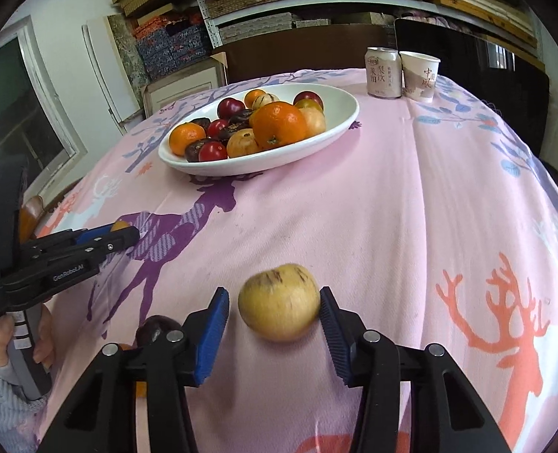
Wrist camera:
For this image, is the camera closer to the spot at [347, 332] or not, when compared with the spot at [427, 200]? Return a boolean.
True
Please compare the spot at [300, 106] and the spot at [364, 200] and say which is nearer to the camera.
spot at [364, 200]
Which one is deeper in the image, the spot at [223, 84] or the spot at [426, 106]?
spot at [223, 84]
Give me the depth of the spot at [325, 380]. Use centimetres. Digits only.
9.3
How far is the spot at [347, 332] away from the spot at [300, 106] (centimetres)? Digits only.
22.8
